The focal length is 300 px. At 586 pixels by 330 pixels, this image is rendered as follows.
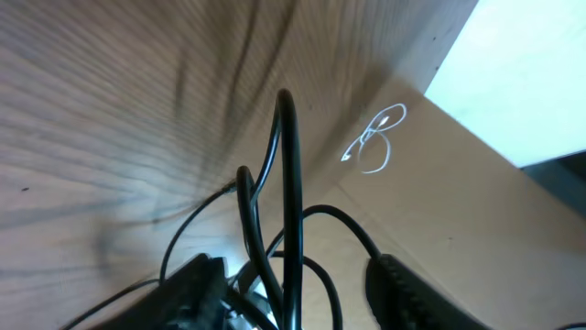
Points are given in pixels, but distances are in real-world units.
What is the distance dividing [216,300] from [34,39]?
0.103 meters

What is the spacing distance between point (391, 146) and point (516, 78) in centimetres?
38.4

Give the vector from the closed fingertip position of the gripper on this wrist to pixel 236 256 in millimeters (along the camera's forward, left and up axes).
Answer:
(556, 127, -165)

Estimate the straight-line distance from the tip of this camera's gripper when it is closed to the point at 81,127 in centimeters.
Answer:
11.4

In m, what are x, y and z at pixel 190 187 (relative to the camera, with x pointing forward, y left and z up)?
(0.253, 0.089, -0.019)

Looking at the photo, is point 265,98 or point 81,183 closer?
point 81,183

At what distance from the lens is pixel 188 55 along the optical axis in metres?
0.146

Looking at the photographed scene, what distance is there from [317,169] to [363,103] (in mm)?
172

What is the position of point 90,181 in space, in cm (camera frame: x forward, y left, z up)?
(16.1, 11.2, -0.9)

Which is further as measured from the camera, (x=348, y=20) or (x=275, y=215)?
(x=275, y=215)

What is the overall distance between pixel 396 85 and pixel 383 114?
0.397 feet

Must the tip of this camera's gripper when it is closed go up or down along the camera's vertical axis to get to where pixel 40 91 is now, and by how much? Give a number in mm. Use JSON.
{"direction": "up", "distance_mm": 61}

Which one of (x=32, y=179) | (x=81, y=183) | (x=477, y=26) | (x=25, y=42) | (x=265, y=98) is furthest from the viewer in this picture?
(x=477, y=26)

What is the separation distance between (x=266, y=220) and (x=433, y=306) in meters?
0.551

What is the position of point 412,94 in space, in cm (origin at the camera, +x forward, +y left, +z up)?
(81.8, -32.4, 19.5)

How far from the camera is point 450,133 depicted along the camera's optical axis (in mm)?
948

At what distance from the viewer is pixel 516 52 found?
62.0cm

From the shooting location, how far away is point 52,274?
0.649 feet

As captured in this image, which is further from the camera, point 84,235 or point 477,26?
point 477,26

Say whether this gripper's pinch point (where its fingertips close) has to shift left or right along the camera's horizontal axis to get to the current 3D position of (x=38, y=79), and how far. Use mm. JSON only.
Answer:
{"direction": "left", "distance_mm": 90}

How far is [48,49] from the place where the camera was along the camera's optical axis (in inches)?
3.96

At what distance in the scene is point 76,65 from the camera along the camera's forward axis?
0.363 ft

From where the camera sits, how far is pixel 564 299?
81.0 cm

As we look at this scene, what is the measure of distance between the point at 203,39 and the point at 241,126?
0.319ft

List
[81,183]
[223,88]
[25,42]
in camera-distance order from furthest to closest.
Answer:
[223,88] > [81,183] > [25,42]

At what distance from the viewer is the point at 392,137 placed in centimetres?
98.1

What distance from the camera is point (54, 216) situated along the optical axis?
16.0 cm
